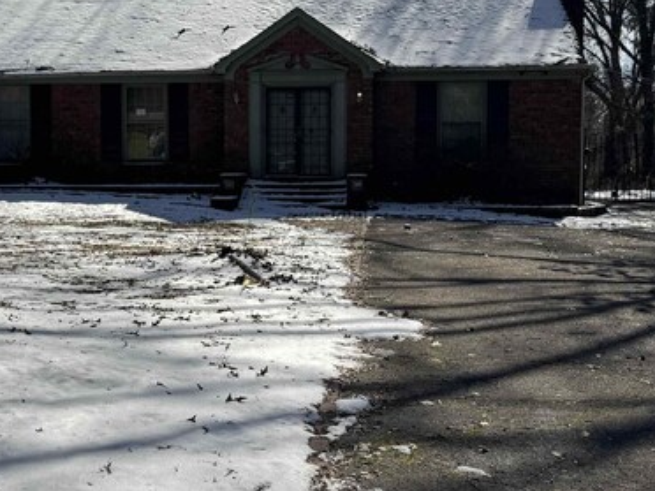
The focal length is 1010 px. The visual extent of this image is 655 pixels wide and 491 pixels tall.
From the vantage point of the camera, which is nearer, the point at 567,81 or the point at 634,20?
the point at 567,81

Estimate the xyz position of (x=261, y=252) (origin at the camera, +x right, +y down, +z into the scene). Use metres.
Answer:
(-0.82, 0.09, 12.48)

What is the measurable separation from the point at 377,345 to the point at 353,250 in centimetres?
608

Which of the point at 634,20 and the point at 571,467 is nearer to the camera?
the point at 571,467

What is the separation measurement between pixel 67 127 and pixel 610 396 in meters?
18.8

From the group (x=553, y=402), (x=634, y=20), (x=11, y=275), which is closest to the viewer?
(x=553, y=402)

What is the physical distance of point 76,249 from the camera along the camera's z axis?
12663 millimetres

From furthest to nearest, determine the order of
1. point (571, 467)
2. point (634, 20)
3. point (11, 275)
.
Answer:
point (634, 20)
point (11, 275)
point (571, 467)

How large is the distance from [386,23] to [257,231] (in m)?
10.3

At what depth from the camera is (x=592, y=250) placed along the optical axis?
1492 centimetres

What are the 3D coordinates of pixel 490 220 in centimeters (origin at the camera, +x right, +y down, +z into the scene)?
(309, -48, 1946)

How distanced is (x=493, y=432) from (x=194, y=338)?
2.52 metres

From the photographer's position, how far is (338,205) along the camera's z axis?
20.9 m

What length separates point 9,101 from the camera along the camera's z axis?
2328cm

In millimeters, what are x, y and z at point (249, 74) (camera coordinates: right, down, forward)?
(-1734, -3783, 22181)

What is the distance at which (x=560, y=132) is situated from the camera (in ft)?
73.2

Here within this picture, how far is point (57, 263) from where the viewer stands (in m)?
11.2

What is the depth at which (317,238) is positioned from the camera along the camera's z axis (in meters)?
15.2

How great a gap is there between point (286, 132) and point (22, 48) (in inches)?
270

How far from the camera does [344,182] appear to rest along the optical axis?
2206cm

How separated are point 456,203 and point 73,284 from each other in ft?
44.8

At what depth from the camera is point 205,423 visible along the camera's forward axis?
5.35 m

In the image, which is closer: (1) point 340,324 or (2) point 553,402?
(2) point 553,402
